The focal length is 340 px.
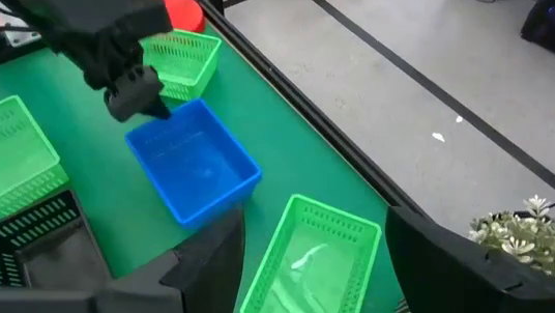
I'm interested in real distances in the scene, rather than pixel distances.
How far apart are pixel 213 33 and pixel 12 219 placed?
1.444 feet

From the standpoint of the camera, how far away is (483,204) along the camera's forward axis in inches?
55.35

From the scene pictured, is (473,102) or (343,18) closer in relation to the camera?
(473,102)

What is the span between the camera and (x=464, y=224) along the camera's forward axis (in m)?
1.36

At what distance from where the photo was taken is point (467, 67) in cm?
185.5

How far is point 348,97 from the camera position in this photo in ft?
5.62

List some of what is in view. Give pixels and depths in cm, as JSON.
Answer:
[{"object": "green basket", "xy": [307, 275], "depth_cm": 40.7}]

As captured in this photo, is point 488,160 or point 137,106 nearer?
point 137,106

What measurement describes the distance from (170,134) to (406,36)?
189.7 centimetres

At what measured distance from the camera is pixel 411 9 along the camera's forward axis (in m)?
2.13

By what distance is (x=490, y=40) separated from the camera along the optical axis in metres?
1.99

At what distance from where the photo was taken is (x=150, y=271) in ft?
0.21

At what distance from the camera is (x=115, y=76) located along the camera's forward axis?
0.35 metres

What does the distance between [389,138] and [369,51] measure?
60.3 centimetres

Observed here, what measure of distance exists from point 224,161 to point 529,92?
6.386 ft

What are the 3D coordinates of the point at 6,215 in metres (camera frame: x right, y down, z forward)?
(-0.345, 0.075, 0.426)

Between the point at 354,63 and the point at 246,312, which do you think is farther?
the point at 354,63

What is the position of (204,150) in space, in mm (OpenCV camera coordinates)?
(-106, -8, 490)
